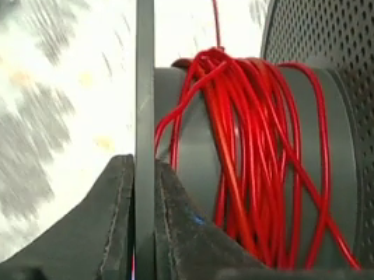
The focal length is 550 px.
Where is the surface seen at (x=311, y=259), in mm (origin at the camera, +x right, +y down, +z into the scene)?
(36, 35, 166)

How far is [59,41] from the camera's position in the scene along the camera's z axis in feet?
1.631

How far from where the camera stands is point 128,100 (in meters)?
0.498

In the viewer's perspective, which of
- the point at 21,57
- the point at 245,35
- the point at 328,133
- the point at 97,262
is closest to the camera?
the point at 97,262

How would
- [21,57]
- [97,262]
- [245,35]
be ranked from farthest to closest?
1. [245,35]
2. [21,57]
3. [97,262]

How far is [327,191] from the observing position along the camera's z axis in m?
0.161

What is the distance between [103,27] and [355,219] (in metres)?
0.384

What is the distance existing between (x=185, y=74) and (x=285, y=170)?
4.0cm

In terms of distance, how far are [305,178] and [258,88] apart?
29 mm

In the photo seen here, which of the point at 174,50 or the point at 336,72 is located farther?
the point at 174,50

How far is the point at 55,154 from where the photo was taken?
1.582 feet

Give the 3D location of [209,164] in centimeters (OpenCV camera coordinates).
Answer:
(0.6, 0.7, 15.5)

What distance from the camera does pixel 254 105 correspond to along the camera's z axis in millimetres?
161

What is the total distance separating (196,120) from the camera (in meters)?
0.158

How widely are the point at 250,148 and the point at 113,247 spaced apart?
0.075 metres

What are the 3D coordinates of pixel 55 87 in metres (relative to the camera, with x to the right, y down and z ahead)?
(-0.120, -0.048, 0.490)

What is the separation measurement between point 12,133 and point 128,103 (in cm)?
10.7

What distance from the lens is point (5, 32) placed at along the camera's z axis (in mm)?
491

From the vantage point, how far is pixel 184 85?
0.161 meters

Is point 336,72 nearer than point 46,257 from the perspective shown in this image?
No

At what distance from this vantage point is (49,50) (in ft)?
1.622

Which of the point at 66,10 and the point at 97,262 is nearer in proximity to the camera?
the point at 97,262
